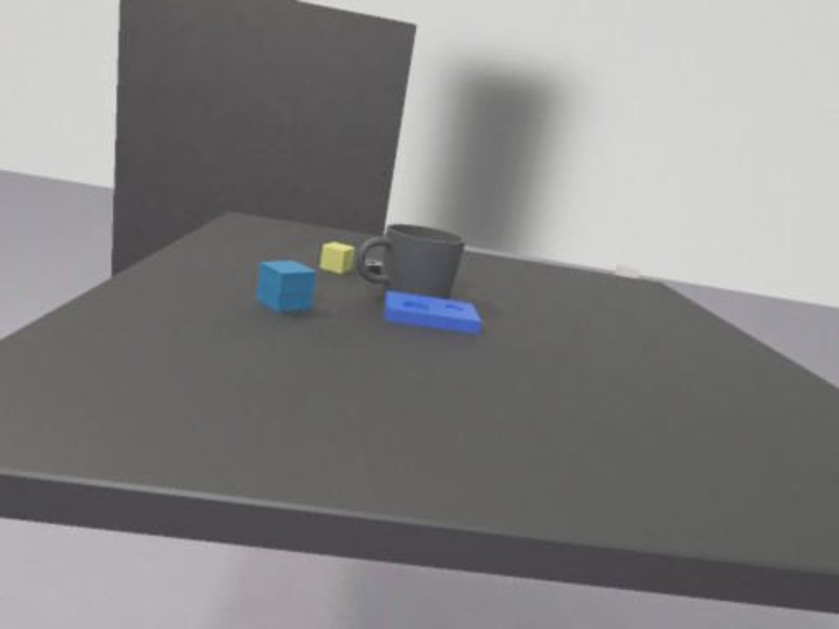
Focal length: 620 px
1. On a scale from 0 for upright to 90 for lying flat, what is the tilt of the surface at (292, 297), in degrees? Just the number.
0
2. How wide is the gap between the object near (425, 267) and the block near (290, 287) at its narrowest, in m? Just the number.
0.080
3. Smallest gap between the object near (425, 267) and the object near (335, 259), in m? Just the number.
0.061
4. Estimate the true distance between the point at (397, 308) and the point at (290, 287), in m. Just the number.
0.112
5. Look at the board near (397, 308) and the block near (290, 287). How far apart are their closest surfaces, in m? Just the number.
0.079
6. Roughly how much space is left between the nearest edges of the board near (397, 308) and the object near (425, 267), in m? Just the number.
0.013
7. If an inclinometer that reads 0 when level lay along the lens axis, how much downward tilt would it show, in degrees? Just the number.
17
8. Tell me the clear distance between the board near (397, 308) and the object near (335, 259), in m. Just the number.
0.120
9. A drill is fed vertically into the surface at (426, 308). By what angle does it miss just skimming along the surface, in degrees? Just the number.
83
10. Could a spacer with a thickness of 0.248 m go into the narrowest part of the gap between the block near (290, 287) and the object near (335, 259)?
no
